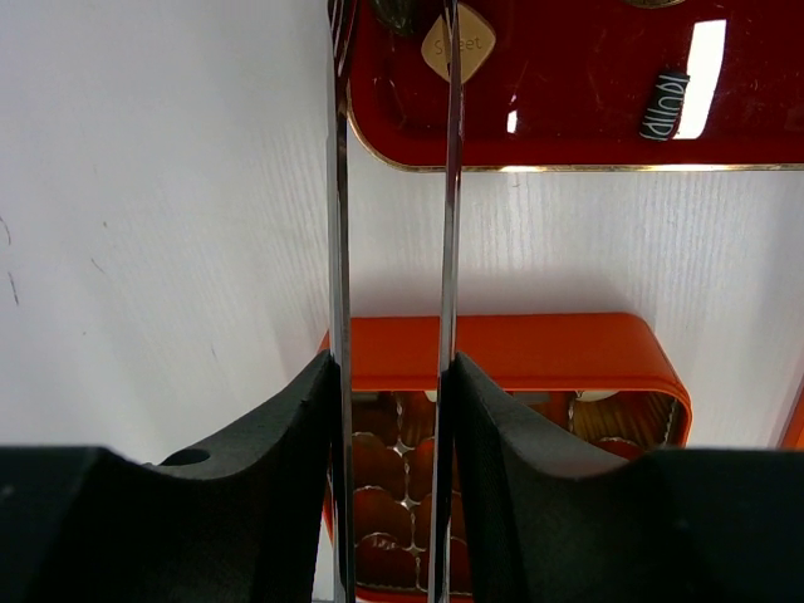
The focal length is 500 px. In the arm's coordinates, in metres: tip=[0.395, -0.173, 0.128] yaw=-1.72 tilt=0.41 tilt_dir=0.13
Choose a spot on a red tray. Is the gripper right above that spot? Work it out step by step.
Red tray: at (575, 68)
Spot straight below the gripper: (421, 237)
Offset right in the image ≈ 0.062 m
Offset up in the image ≈ 0.078 m
Image right, in the arm's axes = (cos(yaw), sin(yaw)) = (cos(-1.72), sin(-1.72)) = (-0.149, -0.989)
Image up, in the arm's axes = (-sin(yaw), cos(yaw)) = (0.989, -0.149)
Move = offset right × image right + offset up × image up = 0.062 × (-0.149, -0.989) + 0.078 × (0.989, -0.149) = (0.068, -0.073) m
New position = tip + move = (0.395, -0.173) + (0.068, -0.073) = (0.463, -0.246) m
Length of the move = √(0.068² + (-0.073)²) = 0.100 m
Lined up (within 0.02 m)? 0.100 ≥ 0.02, so no
